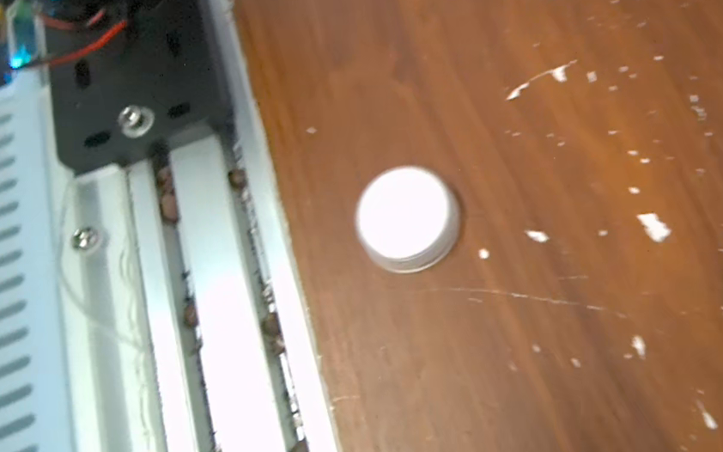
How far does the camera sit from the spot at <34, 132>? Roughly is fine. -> about 32 cm
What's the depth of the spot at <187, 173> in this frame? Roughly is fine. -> about 30 cm
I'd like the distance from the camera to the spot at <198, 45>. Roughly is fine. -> about 31 cm
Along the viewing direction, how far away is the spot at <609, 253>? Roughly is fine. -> about 22 cm
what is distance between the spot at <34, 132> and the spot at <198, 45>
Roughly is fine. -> about 8 cm
